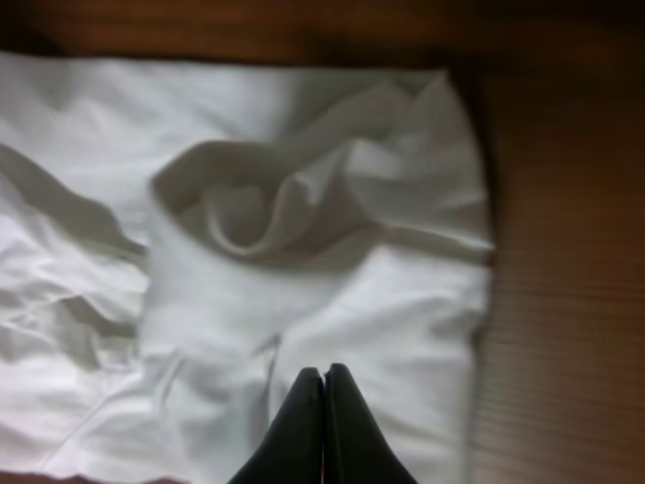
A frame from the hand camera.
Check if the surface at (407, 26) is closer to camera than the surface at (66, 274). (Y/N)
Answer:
Y
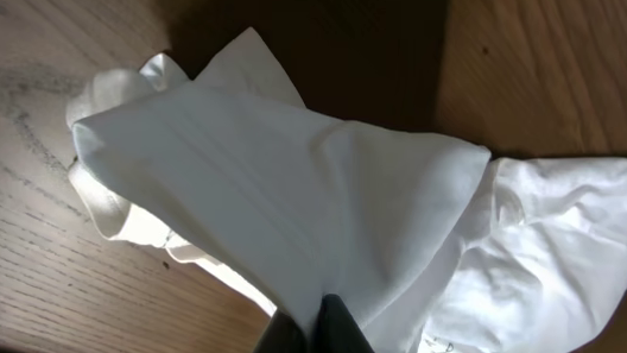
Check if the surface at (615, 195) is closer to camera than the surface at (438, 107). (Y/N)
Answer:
N
